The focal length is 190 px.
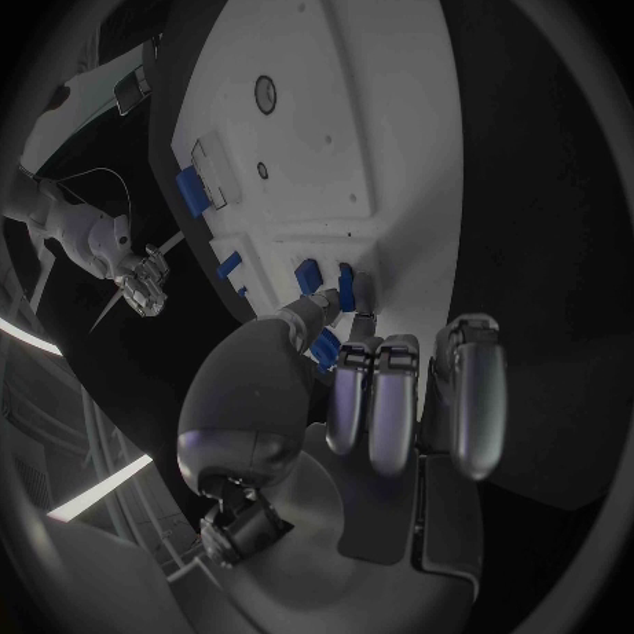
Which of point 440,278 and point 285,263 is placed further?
point 285,263

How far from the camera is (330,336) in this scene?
0.241 metres

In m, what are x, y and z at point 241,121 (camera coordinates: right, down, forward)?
(-0.063, -0.128, 0.116)

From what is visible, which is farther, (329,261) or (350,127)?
(329,261)

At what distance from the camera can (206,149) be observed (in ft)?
0.490

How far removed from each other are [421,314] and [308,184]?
0.112 meters

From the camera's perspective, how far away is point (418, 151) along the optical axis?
0.233 feet

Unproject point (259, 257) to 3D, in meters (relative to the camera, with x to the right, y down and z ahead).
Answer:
(-0.083, -0.068, 0.258)

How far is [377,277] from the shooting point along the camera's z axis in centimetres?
12.9

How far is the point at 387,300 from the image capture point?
147 mm

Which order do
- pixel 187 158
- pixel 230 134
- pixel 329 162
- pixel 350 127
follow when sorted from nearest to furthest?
pixel 350 127 → pixel 329 162 → pixel 230 134 → pixel 187 158

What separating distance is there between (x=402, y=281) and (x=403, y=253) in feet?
0.062

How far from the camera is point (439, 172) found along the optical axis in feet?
0.230

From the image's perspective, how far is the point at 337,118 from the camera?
78 millimetres

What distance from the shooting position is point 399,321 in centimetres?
15.0

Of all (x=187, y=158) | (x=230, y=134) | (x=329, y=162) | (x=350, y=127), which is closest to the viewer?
(x=350, y=127)

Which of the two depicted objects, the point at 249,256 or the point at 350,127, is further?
the point at 249,256

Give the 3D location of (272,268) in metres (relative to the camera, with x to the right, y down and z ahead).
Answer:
(-0.060, -0.053, 0.250)

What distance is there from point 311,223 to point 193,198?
217 millimetres

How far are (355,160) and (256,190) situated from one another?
0.113 m

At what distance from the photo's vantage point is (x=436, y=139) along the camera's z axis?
62 mm

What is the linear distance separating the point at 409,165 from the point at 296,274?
113mm
